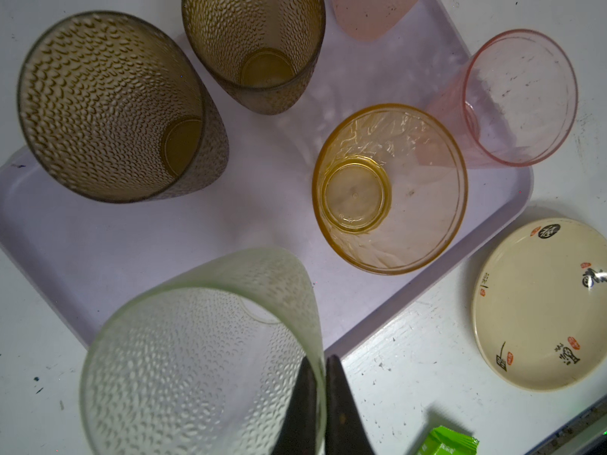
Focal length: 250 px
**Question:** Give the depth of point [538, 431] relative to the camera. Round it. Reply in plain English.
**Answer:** Seen from the camera, point [538, 431] lies at a depth of 25cm.

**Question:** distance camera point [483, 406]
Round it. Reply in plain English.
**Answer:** From the lens, point [483, 406] is about 25cm away.

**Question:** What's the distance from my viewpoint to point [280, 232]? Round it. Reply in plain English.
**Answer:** Looking through the camera, point [280, 232] is about 22cm away.

